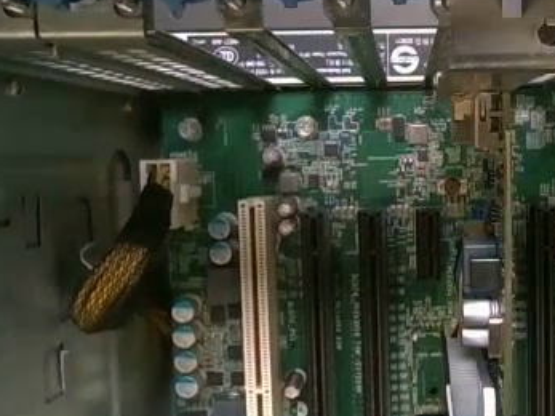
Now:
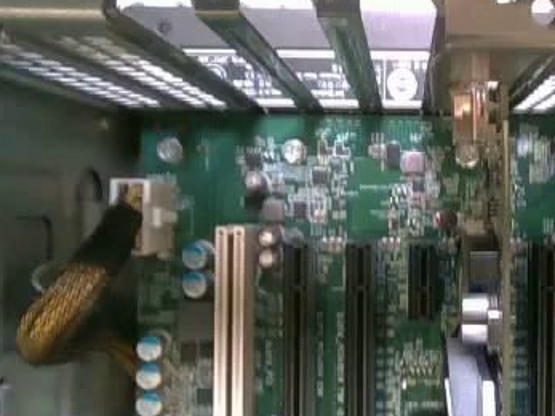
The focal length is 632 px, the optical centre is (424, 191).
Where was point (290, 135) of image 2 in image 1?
[301, 111]
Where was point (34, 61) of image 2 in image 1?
[73, 65]
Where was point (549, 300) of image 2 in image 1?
[546, 258]
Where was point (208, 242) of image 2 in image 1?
[231, 214]
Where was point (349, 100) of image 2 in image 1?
[355, 76]
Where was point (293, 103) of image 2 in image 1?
[303, 82]
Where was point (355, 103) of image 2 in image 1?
[362, 80]
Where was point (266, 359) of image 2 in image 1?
[289, 318]
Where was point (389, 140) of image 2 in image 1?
[394, 113]
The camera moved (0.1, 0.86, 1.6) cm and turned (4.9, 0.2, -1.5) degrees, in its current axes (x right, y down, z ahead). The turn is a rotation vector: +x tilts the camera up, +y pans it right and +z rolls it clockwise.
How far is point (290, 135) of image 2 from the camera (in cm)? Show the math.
Match in image 1: (301, 111)
Lens distortion: small
Corrected for the turn = (301, 111) rotated by (-4.9, -0.2, 1.5) degrees = (301, 162)
Parallax in y = 162 - 135 = 27 px
Pixels from centre = 162 - 191 = -29 px
Depth = (focal length * move down - pixels from centre * move ahead) / parallax = (632 * 0.86 - (-29) * 1.6) / 27 = (543.52 - (-46.4)) / 27 = 589.92 / 27 = 21.8 cm
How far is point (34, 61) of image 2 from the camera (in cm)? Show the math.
Match in image 1: (73, 65)
Lens distortion: small
Corrected for the turn = (73, 65) rotated by (-4.9, -0.2, 1.5) degrees = (78, 111)
Parallax in y = 111 - 61 = 50 px
Pixels from centre = 111 - 191 = -80 px
Depth = (focal length * move down - pixels from centre * move ahead) / parallax = (632 * 0.86 - (-80) * 1.6) / 50 = (543.52 - (-128)) / 50 = 671.52 / 50 = 13.4 cm
